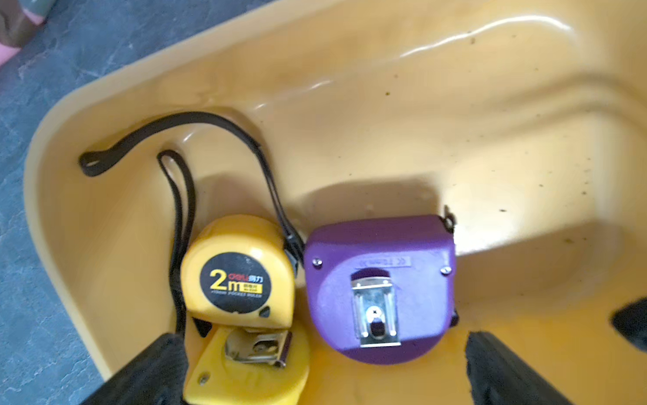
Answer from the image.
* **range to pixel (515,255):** 0.154 meters
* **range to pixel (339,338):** 0.145 meters
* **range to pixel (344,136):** 0.146 meters
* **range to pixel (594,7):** 0.115 meters
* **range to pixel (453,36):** 0.127 meters
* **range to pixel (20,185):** 0.178 meters
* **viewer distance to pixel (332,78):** 0.138 meters
